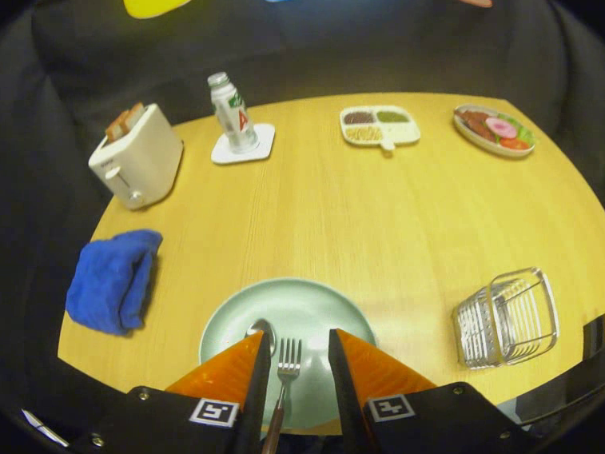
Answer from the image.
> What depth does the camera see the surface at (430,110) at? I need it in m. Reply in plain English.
From the viewpoint of this photo, the surface at (430,110) is 0.530 m away.
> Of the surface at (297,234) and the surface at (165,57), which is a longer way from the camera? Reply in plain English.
Between the surface at (297,234) and the surface at (165,57), the one lying at greater depth is the surface at (165,57).
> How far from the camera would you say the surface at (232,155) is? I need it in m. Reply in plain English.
From the lens, the surface at (232,155) is about 0.517 m away.
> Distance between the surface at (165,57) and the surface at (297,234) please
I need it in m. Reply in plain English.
The surface at (297,234) lies at a distance from the surface at (165,57) of about 0.618 m.
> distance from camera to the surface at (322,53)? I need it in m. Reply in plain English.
The estimated depth of the surface at (322,53) from the camera is 0.488 m.
